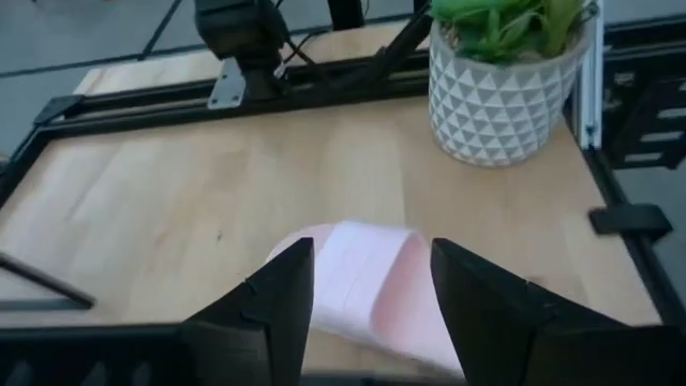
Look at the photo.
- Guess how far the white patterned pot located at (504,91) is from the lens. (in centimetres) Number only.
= 28.6
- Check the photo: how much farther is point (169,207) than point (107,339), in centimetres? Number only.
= 38.8
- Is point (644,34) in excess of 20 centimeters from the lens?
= yes
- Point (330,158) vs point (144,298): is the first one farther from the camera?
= yes
